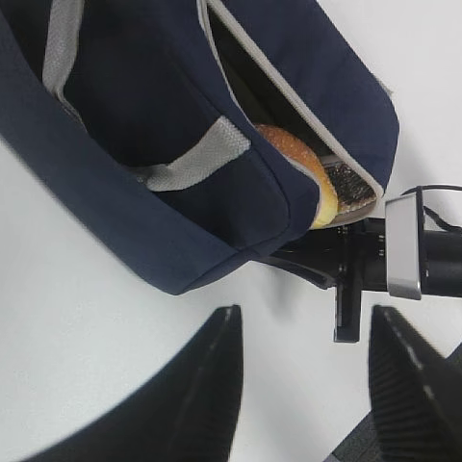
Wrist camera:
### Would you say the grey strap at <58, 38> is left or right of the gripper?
Left.

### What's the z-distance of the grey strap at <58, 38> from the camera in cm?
25.1cm.

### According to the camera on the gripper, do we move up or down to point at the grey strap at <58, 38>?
Up.

